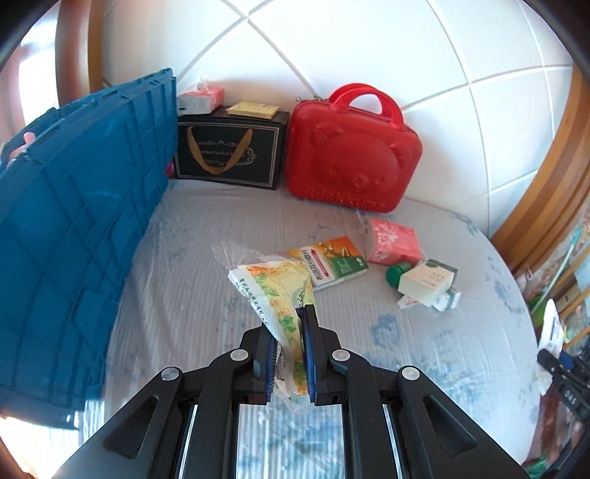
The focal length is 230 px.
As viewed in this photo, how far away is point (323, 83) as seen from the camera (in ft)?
1.440

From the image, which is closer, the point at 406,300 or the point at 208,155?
the point at 406,300

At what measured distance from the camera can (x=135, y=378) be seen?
0.783ft

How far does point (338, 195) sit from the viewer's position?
50.7 cm

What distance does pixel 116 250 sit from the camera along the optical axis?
231 mm

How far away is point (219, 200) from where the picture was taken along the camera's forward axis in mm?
506

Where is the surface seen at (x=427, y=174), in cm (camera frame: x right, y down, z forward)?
(43.1, -24.3, 59.2)

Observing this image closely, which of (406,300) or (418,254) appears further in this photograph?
(418,254)

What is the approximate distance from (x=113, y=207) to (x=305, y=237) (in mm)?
360

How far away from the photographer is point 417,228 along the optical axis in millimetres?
560

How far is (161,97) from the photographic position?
11.06 inches

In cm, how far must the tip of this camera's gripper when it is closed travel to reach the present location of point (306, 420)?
23.5

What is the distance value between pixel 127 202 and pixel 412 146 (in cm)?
53.1

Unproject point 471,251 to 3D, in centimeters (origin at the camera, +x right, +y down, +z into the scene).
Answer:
(56.7, -0.2, 54.8)

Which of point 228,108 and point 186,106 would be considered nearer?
point 186,106

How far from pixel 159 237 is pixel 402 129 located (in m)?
0.556

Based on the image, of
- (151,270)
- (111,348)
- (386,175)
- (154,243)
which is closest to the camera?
(111,348)

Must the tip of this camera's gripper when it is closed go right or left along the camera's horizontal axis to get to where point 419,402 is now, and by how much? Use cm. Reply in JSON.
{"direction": "right", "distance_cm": 3.9}

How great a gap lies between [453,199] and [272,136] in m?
0.650

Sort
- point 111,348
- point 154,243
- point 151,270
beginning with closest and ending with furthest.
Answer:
point 111,348
point 151,270
point 154,243

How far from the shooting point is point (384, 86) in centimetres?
42.1

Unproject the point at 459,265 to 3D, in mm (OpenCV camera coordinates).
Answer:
(461, 38, 497)

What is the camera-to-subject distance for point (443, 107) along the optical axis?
42.0 cm

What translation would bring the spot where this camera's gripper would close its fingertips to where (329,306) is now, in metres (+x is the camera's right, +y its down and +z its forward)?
(0.065, 0.059, 0.246)

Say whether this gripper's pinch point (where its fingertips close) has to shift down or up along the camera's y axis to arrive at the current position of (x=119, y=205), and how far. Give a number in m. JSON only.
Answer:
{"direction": "up", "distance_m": 0.095}

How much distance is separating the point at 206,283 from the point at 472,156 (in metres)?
0.824

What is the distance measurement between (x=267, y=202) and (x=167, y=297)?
0.309 metres
